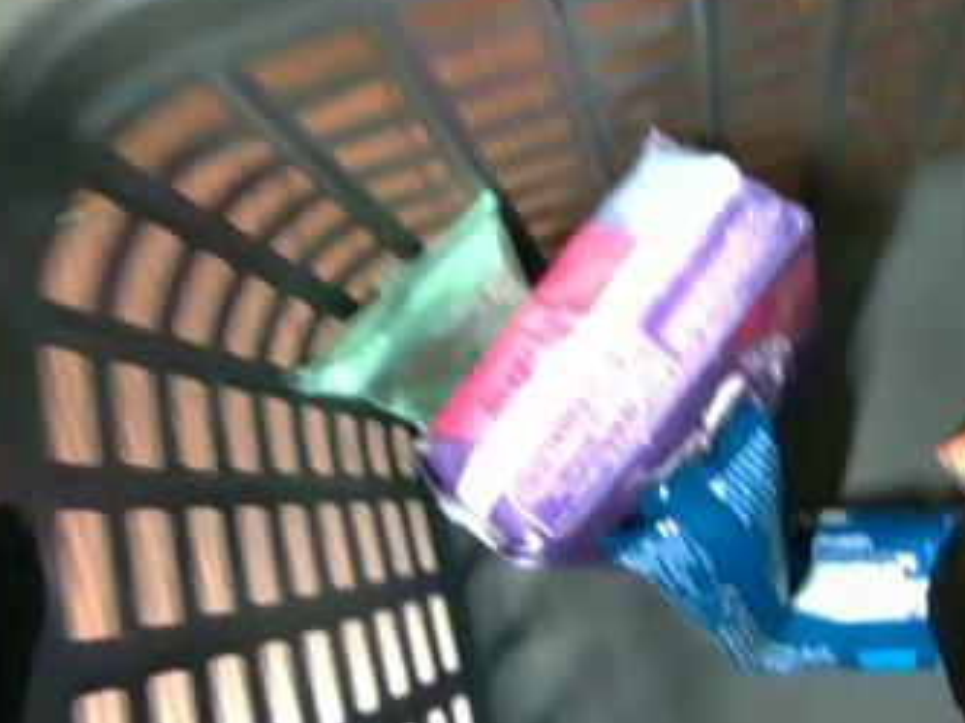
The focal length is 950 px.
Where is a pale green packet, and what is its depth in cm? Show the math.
Position in the image: (411, 344)
Edges: (358, 400), (507, 241)
Apparent size = √((507 − 358)² + (400 − 241)²) = 218 px
Actual size ≈ 7.0 cm
Distance = focal length × actual size / apparent size = 950 × 7.0 / 218 = 30.5 cm
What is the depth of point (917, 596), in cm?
30.5
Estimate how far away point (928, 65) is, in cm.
28.6
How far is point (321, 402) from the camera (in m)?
0.316
